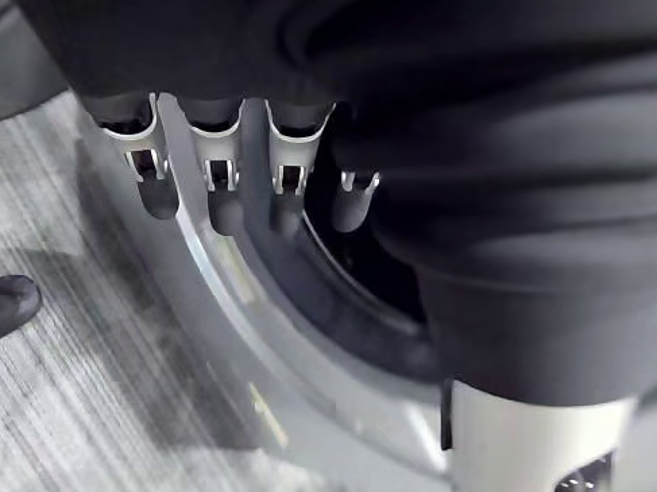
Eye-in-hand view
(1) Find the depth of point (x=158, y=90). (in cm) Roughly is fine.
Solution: 8 centimeters.
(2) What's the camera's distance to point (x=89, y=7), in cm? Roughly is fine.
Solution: 6 centimeters.
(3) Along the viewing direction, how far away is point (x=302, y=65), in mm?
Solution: 64 millimeters.
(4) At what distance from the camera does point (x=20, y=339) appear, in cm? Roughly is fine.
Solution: 48 centimeters.
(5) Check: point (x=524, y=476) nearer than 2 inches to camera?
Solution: No.
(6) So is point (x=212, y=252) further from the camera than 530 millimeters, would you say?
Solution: No.
